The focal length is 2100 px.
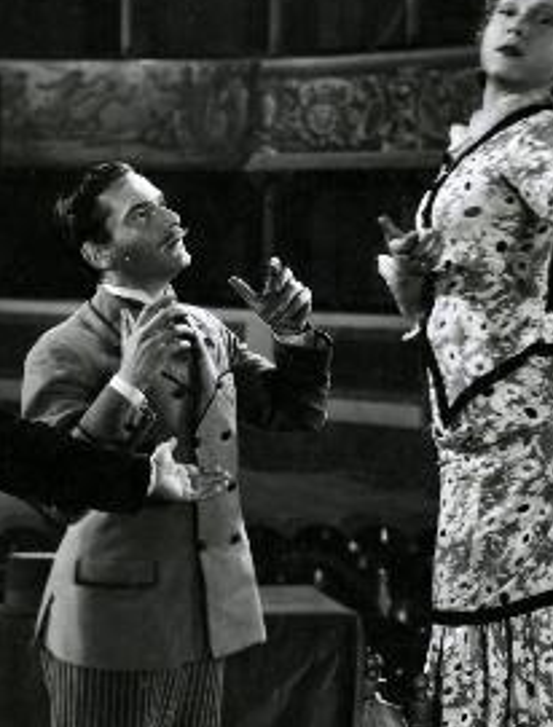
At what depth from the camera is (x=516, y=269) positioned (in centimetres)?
316

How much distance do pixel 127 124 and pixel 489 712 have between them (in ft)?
34.5

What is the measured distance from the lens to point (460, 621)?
10.6 feet

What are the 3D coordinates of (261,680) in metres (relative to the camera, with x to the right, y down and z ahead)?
(-0.04, 0.77, 5.08)

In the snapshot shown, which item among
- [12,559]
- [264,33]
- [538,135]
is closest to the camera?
[538,135]

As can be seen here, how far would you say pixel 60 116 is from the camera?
13560 mm

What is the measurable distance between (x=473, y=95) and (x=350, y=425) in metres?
2.28

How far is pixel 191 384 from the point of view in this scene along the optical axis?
3871 millimetres

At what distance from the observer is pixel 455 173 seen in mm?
3196

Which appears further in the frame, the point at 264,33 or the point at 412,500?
the point at 264,33

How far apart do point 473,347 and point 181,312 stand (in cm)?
57

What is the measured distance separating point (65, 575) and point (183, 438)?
0.33m

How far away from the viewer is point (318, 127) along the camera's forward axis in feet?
43.5

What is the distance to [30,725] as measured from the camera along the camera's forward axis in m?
5.05

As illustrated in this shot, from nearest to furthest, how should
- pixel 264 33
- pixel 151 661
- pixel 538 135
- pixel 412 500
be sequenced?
pixel 538 135 → pixel 151 661 → pixel 412 500 → pixel 264 33

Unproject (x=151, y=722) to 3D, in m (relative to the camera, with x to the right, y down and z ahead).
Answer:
(-0.23, 0.65, 3.78)

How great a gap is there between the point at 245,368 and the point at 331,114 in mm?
9440

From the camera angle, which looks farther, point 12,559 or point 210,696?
point 12,559

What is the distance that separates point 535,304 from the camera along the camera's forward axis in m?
3.19

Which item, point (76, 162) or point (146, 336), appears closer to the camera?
point (146, 336)

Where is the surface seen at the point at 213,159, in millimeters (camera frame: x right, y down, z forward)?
(-403, -1295, 13458)

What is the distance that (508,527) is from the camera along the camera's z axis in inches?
126

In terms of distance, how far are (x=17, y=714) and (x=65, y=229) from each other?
1.64 m
